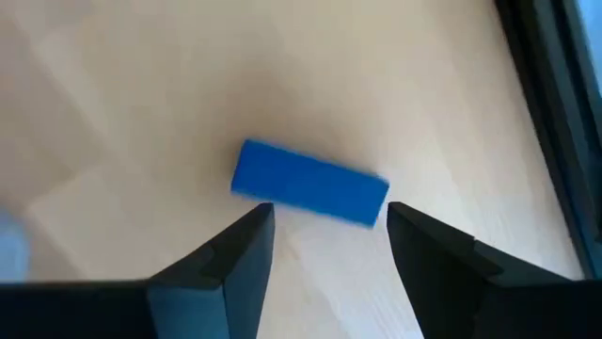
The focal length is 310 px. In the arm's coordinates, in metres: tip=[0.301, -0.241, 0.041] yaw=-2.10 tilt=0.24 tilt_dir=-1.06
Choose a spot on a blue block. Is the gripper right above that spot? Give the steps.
Blue block: pixel (310, 184)
Going straight down, the gripper lands at: (316, 200)
Error right in the picture ≈ -0.003 m
Error up in the picture ≈ 0.009 m
Picture right, in the arm's axes = (cos(yaw), sin(yaw)) = (cos(-2.10), sin(-2.10)) = (-0.505, -0.863)
Picture up, in the arm's axes = (-sin(yaw), cos(yaw)) = (0.863, -0.505)
Move = error right × picture right + error up × picture up = -0.003 × (-0.505, -0.863) + 0.009 × (0.863, -0.505) = (0.009, -0.002) m
Target = tip + move = (0.301, -0.241) + (0.009, -0.002) = (0.310, -0.243) m
Distance to move = √(0.009² + (-0.002)²) = 0.009 m
Lined up (within 0.02 m)? 0.009 < 0.02, so yes
